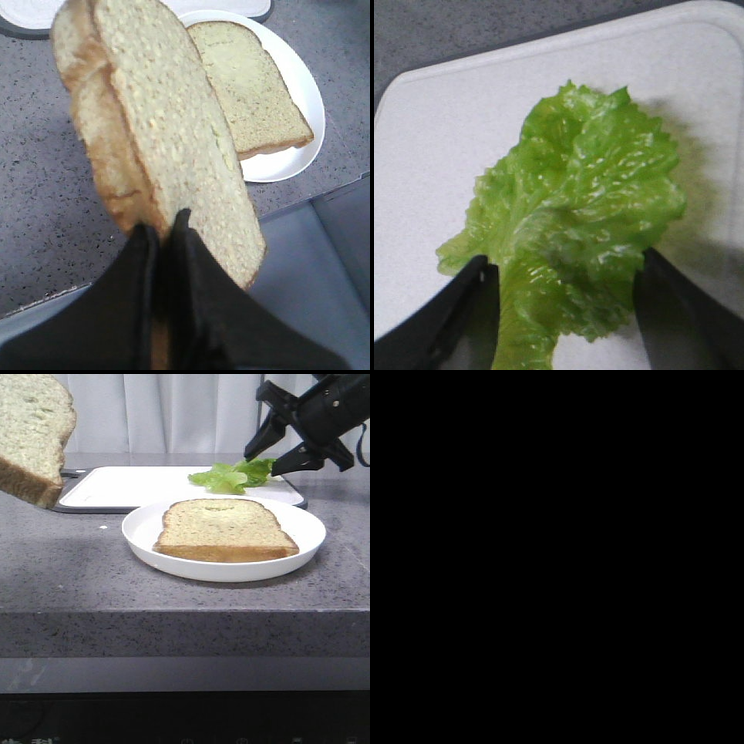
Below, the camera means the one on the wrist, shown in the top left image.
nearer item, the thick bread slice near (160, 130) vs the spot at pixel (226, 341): the spot at pixel (226, 341)
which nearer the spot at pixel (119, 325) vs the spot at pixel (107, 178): the spot at pixel (119, 325)
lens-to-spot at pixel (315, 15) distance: 472 millimetres
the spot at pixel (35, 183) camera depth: 267 millimetres
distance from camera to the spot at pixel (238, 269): 164 millimetres
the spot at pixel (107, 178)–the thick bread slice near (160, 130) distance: 26 millimetres
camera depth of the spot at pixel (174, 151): 135 millimetres
